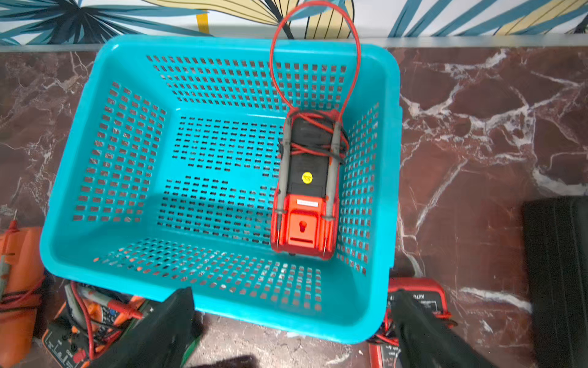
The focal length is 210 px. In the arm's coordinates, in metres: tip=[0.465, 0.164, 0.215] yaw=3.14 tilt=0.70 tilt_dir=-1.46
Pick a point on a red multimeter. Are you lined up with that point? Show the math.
Red multimeter: at (303, 191)
Spot straight below the gripper: (303, 256)
Error right in the image ≈ 0.003 m
Error up in the image ≈ 0.074 m
Image right, in the arm's axes = (cos(yaw), sin(yaw)) = (cos(3.14), sin(3.14)) = (-1.000, 0.002)
Image up, in the arm's axes = (-sin(yaw), cos(yaw)) = (-0.002, -1.000)
Move = error right × image right + error up × image up = 0.003 × (-1.000, 0.002) + 0.074 × (-0.002, -1.000) = (-0.003, -0.074) m
Goal = tip + move = (0.465, 0.164) + (-0.003, -0.074) = (0.462, 0.090) m
Distance to move = √((-0.003)² + (-0.074)²) = 0.074 m
Lined up (within 0.02 m)? 0.074 ≥ 0.02, so no
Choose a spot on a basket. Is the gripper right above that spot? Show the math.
Basket: at (126, 152)
Spot straight below the gripper: (303, 256)
Error right in the image ≈ -0.237 m
Error up in the image ≈ 0.127 m
Image right, in the arm's axes = (cos(yaw), sin(yaw)) = (cos(3.14), sin(3.14)) = (-1.000, 0.002)
Image up, in the arm's axes = (-sin(yaw), cos(yaw)) = (-0.002, -1.000)
Move = error right × image right + error up × image up = -0.237 × (-1.000, 0.002) + 0.127 × (-0.002, -1.000) = (0.237, -0.127) m
Goal = tip + move = (0.465, 0.164) + (0.237, -0.127) = (0.702, 0.037) m
Distance to move = √(0.237² + (-0.127)²) = 0.269 m
Lined up (within 0.02 m)? 0.269 ≥ 0.02, so no
